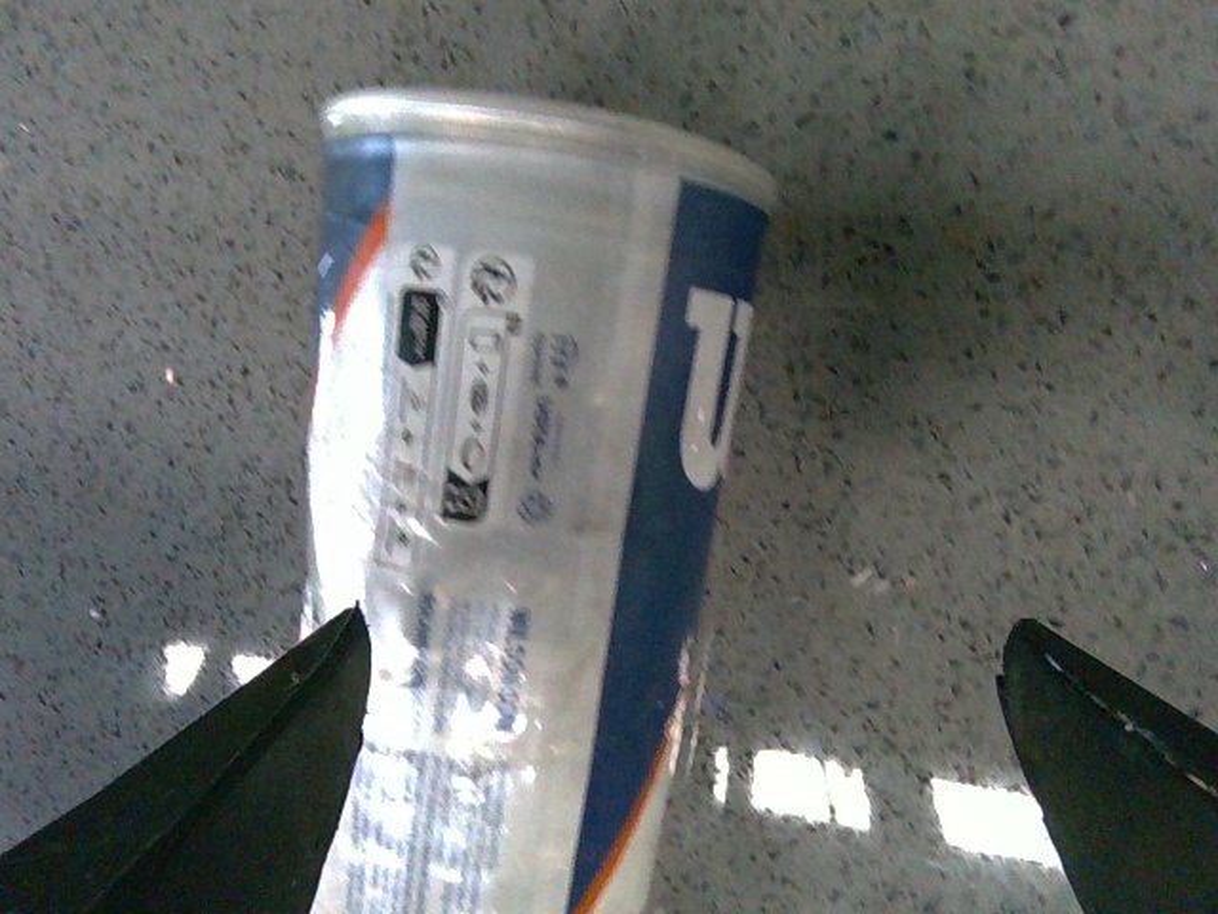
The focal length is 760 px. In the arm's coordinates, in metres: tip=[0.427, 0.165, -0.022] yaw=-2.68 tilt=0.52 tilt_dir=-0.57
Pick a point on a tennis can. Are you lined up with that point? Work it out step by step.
Tennis can: at (539, 265)
Where the gripper would land: (733, 542)
Gap right in the image ≈ -0.018 m
Gap up in the image ≈ 0.048 m
Image right, in the arm's axes = (cos(yaw), sin(yaw)) = (cos(-2.68), sin(-2.68)) = (-0.895, -0.445)
Image up, in the arm's axes = (-sin(yaw), cos(yaw)) = (0.445, -0.895)
Move = gap right × image right + gap up × image up = -0.018 × (-0.895, -0.445) + 0.048 × (0.445, -0.895) = (0.037, -0.035) m
New position = tip + move = (0.427, 0.165) + (0.037, -0.035) = (0.464, 0.130) m
Length of the move = √(0.037² + (-0.035)²) = 0.051 m
Lined up (within 0.02 m)? 0.051 ≥ 0.02, so no
